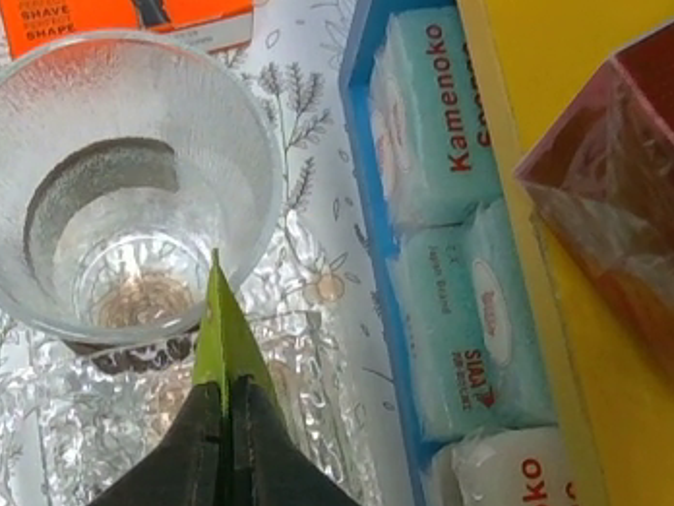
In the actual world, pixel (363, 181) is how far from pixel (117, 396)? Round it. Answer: 13 centimetres
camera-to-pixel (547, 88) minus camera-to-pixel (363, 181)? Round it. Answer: -14 centimetres
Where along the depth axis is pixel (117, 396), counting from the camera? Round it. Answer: 27 centimetres
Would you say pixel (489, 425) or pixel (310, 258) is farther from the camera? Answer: pixel (310, 258)
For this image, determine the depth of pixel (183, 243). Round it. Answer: 29 centimetres
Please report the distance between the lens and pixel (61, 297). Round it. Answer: 24 centimetres
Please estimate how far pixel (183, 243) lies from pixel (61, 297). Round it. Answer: 6 centimetres
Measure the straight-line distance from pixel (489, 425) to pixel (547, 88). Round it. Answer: 12 centimetres
